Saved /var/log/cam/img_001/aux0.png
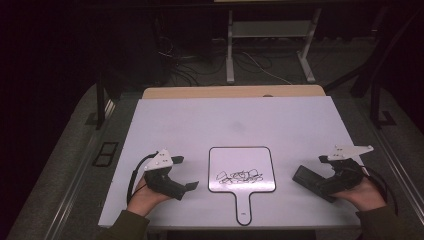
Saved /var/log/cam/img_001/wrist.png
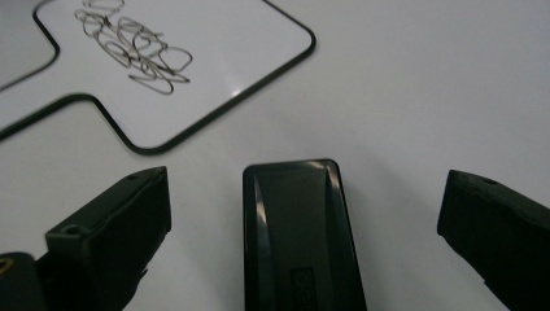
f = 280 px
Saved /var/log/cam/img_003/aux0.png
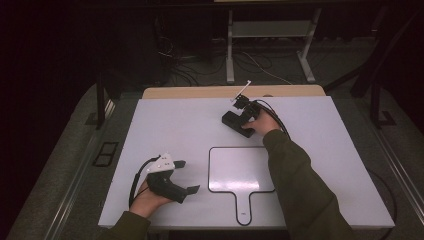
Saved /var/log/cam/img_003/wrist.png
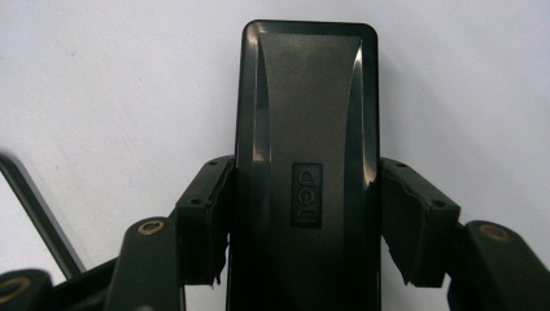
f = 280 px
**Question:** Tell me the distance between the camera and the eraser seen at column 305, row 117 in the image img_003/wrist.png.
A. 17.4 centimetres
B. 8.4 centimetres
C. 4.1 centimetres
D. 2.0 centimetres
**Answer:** B.

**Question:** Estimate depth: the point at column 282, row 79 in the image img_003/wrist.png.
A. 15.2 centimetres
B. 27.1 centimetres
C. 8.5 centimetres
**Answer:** C.

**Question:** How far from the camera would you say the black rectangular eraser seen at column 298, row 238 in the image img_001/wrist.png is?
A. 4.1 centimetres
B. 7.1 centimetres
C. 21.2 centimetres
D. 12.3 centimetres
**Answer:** D.

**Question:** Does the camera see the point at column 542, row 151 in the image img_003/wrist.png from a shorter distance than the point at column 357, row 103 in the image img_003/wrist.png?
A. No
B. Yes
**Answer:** A.

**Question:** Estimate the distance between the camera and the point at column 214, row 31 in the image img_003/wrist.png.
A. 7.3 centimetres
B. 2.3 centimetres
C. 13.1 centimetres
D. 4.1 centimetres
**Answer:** C.

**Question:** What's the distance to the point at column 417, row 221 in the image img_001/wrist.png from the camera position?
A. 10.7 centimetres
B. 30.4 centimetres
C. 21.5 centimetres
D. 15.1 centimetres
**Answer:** D.

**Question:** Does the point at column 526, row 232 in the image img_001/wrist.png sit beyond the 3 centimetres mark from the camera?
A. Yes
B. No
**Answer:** A.

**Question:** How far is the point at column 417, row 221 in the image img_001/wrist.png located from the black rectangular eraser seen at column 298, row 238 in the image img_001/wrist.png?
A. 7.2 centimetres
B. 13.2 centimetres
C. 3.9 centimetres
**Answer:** A.

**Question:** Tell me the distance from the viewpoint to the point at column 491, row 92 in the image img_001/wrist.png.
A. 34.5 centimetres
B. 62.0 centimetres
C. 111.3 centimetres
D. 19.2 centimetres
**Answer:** D.

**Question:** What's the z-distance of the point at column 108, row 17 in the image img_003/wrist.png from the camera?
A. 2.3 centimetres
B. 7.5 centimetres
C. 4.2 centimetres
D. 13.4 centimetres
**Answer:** D.

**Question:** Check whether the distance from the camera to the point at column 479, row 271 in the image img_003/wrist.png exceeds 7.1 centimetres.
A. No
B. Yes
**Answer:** A.

